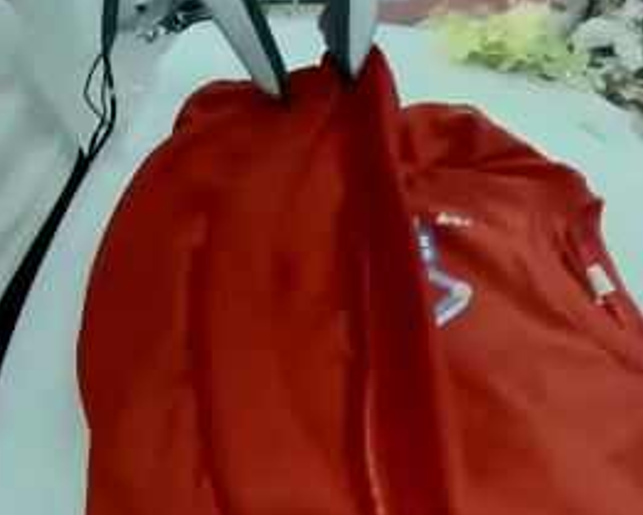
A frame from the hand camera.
depth reading for pixel (415, 99): 0.395 m
estimated depth of pixel (193, 242): 0.203 m
pixel (306, 390)/pixel (304, 466) closer to camera: pixel (304, 466)
farthest of pixel (272, 119) and pixel (639, 397): pixel (272, 119)
pixel (126, 442) camera depth: 0.141 m
